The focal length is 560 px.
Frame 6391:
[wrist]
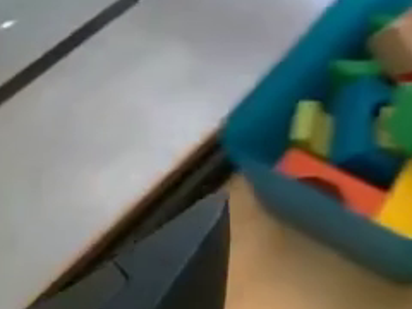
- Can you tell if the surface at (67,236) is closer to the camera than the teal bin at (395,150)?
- no
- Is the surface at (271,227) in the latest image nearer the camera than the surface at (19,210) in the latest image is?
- yes
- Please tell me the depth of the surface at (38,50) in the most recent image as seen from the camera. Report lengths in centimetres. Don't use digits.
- one hundred eighty-six centimetres
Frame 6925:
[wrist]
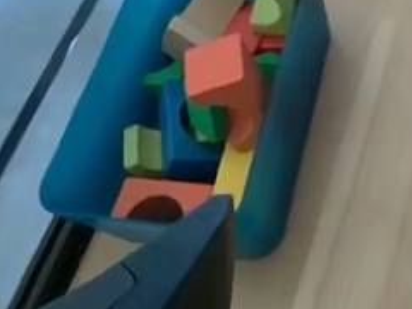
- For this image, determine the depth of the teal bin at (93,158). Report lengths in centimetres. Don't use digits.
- thirty-four centimetres
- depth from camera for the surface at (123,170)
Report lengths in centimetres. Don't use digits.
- thirty-five centimetres
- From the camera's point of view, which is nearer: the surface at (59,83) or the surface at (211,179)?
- the surface at (211,179)
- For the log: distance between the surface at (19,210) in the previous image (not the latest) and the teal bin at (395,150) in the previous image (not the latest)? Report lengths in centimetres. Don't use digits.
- one hundred thirty-one centimetres
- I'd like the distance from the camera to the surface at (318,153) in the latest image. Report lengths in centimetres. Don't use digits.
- thirty-two centimetres
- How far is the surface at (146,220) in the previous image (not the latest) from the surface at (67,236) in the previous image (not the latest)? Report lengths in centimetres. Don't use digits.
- one hundred eleven centimetres
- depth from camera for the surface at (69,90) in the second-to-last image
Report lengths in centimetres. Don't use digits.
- one hundred seventy-one centimetres
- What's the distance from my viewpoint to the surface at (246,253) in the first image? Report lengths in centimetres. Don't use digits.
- thirty-two centimetres
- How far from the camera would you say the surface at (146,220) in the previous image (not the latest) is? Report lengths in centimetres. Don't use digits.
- thirty-two centimetres
